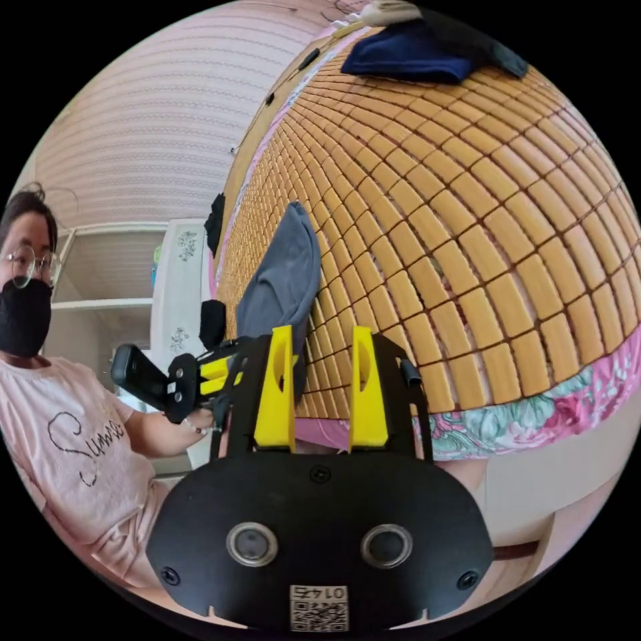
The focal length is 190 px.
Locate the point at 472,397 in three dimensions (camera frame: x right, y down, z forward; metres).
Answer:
(0.125, 0.057, 0.115)

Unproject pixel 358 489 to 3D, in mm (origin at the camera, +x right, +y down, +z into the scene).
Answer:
(11, 45, 40)

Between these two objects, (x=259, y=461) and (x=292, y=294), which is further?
(x=292, y=294)

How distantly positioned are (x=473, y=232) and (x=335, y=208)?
0.620ft

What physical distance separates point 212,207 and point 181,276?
80.9 cm

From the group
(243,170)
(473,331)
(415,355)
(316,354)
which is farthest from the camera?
(243,170)

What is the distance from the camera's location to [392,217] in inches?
6.63

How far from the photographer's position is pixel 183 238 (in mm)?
1681

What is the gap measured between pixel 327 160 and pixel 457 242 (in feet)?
0.888

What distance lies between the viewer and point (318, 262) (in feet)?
0.877

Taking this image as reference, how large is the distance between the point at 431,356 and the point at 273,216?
483mm

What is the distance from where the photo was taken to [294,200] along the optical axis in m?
0.339

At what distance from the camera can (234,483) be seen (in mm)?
40

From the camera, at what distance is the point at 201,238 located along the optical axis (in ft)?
5.824

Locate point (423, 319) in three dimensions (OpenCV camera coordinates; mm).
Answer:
(94, -7, 153)

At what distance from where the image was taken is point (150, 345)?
1.291 meters

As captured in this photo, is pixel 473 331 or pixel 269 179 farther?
pixel 269 179

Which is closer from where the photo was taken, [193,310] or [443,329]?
[443,329]

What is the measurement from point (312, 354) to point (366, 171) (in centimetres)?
27.5

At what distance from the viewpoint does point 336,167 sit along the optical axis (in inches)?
9.08

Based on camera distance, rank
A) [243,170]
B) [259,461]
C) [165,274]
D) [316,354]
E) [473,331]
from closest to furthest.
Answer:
[259,461] → [473,331] → [316,354] → [243,170] → [165,274]

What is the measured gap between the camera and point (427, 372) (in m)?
0.149

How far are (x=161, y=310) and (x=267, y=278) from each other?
5.564 feet
